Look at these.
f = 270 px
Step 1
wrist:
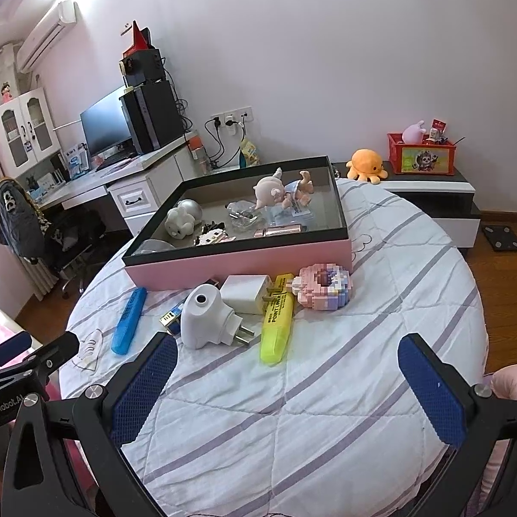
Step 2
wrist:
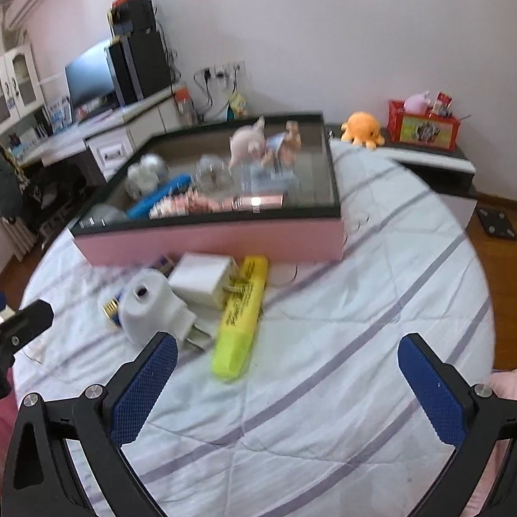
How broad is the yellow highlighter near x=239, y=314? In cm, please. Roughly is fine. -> 3 cm
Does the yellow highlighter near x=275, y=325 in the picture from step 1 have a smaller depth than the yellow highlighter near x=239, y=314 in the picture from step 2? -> no
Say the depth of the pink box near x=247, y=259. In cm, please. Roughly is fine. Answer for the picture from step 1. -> 28 cm
